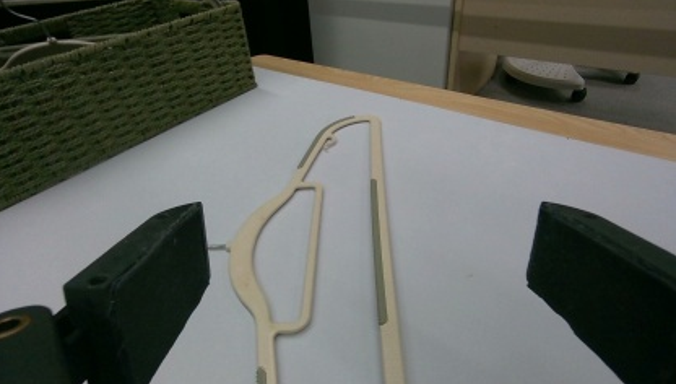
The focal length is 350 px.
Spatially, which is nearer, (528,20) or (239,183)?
(239,183)

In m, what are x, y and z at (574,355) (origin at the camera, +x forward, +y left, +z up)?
(0.197, -0.133, -0.092)

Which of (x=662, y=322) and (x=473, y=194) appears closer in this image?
(x=662, y=322)

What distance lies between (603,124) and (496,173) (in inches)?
7.68

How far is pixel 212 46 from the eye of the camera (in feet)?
1.551

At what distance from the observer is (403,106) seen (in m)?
0.452

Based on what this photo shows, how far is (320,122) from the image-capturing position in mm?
438

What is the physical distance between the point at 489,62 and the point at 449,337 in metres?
1.885

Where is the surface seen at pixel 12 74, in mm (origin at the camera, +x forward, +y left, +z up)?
(334, 312, 113)

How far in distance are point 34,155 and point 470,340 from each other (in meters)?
0.443

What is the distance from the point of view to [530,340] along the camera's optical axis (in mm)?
206

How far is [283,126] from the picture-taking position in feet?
1.451

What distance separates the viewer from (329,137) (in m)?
0.405

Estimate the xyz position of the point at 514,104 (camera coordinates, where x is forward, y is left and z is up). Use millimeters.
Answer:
(469, -234, 116)

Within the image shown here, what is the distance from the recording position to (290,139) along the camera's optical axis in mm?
415

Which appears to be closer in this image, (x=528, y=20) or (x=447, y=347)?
(x=447, y=347)

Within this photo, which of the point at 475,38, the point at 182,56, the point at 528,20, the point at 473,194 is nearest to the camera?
the point at 473,194

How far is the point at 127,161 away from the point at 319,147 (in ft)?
0.748

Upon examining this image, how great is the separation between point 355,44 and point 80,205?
153.8 centimetres

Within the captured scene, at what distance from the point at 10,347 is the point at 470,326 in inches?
8.63

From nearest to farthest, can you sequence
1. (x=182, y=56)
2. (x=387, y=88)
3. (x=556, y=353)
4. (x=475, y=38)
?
(x=556, y=353) < (x=182, y=56) < (x=387, y=88) < (x=475, y=38)

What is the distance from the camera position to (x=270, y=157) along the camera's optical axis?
0.390 meters

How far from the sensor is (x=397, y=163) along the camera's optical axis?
358 mm
